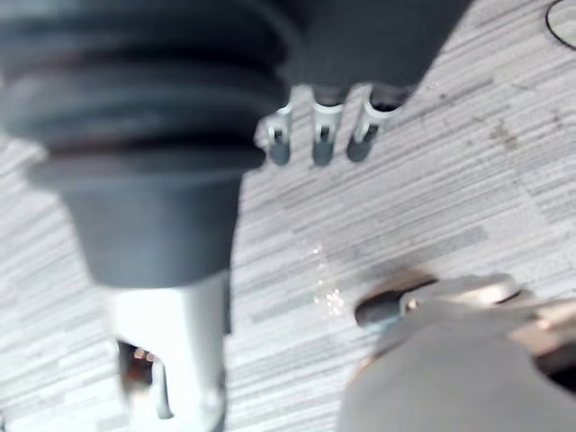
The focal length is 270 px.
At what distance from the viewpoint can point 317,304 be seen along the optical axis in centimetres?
58.0

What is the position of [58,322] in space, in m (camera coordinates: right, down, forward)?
(-0.663, 0.287, 0.799)

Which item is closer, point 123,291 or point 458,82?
point 123,291

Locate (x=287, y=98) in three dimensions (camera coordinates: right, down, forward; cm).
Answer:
(0.2, -3.0, 6.3)

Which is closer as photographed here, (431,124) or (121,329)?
(121,329)

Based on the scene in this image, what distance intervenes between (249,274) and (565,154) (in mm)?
668

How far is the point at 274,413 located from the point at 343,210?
1.504ft

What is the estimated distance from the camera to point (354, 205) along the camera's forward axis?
0.591 m

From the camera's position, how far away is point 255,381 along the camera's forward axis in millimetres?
596

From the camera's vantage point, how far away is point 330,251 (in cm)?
59.0

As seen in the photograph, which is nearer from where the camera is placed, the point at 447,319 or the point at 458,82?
the point at 447,319

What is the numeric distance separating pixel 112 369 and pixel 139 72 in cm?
88.3

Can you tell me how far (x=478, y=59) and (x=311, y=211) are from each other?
47.3 centimetres

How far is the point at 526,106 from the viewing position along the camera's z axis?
20.64 inches

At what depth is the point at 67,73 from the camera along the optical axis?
47 millimetres

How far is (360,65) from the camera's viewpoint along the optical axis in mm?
61

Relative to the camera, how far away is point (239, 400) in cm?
60.1

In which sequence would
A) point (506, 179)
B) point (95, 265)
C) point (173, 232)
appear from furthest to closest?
point (506, 179)
point (95, 265)
point (173, 232)

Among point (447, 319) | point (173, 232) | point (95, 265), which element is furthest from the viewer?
point (447, 319)

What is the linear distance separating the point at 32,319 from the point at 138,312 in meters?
1.045

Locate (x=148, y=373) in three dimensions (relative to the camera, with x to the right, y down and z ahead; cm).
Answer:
(-7.5, 8.3, 15.2)

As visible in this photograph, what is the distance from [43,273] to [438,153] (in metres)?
1.164

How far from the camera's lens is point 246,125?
0.057 m
